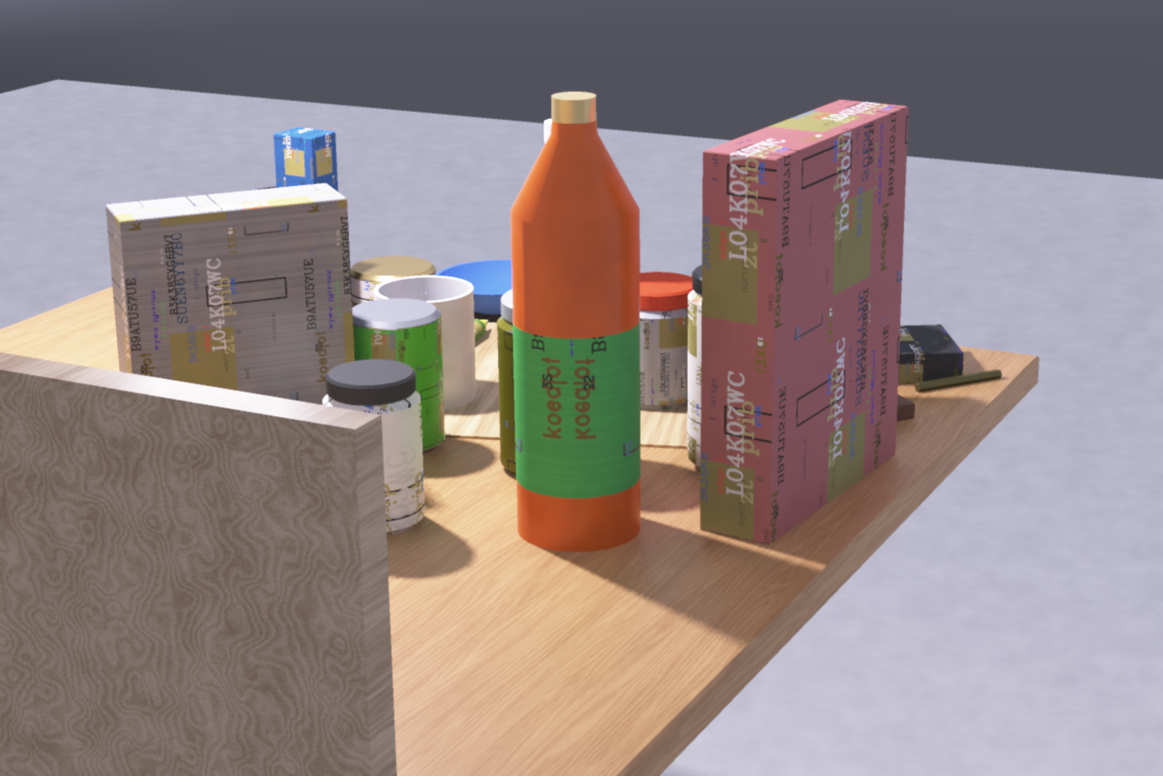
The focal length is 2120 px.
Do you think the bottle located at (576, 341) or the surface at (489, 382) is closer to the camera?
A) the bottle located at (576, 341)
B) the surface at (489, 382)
A)

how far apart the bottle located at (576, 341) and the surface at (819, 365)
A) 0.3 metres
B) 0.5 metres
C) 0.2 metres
C)

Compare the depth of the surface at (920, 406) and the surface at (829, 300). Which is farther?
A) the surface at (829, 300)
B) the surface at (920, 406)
B)

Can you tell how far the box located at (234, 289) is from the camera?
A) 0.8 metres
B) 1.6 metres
B)

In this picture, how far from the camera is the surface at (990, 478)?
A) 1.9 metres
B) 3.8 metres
B)

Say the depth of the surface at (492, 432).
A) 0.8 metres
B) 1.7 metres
B)

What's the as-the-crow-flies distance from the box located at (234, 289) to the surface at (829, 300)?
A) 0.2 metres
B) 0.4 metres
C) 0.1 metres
B)

